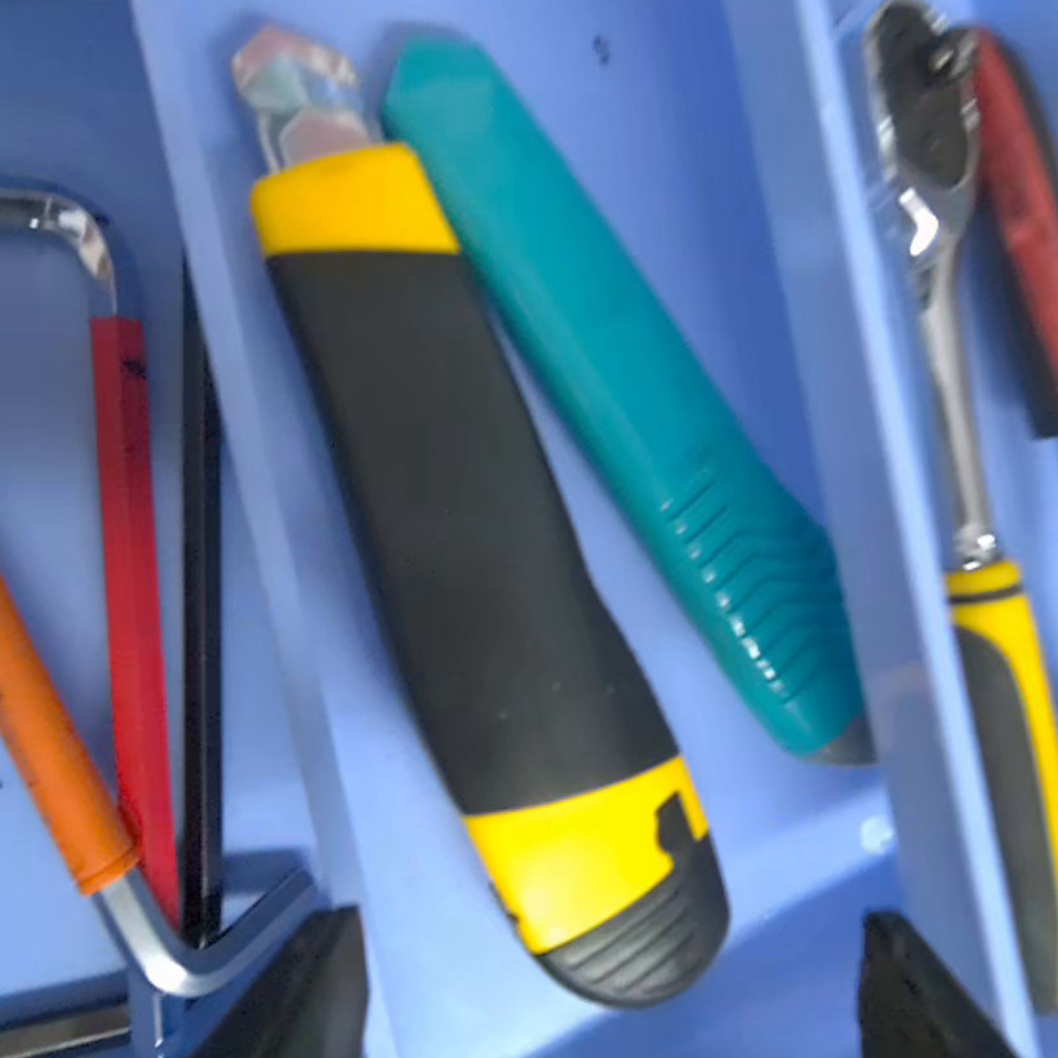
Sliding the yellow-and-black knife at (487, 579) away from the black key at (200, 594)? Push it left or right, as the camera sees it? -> Right.
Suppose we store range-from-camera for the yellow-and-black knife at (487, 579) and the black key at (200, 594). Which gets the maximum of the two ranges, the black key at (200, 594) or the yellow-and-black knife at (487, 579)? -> The black key.
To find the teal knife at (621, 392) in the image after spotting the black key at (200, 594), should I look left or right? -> Right.
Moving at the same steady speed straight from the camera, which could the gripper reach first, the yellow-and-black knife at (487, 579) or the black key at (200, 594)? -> The yellow-and-black knife.
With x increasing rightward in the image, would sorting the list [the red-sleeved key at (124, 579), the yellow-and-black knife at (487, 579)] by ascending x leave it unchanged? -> Yes.
